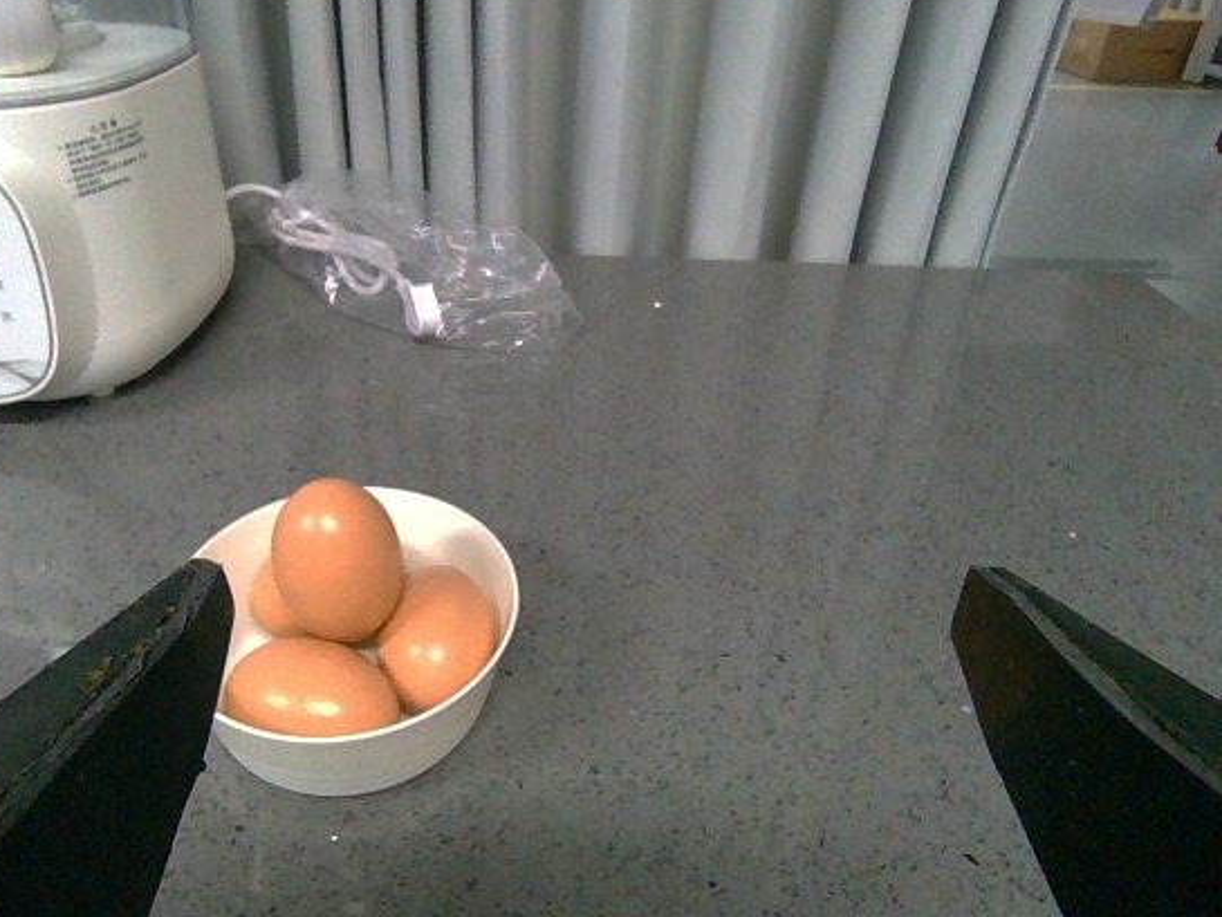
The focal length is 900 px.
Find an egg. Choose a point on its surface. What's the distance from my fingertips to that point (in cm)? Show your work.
Where the fingertips would meet: at (575, 590), depth ≈ 10.0 cm
Egg: at (303, 687), depth ≈ 27.9 cm
Ahead = object depth - fingertip depth = 27.9 - 10.0 = 17.9 cm
Right of the fingertips ≈ -7.1 cm
Down from the fingertips ≈ 7.1 cm
Total distance = sqrt(ahead^2 + right^2 + down^2) = sqrt(17.9^2 + (-7.1)^2 + 7.1^2) = 20.5 cm
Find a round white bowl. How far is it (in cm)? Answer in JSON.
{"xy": [373, 761], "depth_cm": 27.1}
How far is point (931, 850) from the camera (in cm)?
27.7
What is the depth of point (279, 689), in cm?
27.9
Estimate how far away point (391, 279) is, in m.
0.596
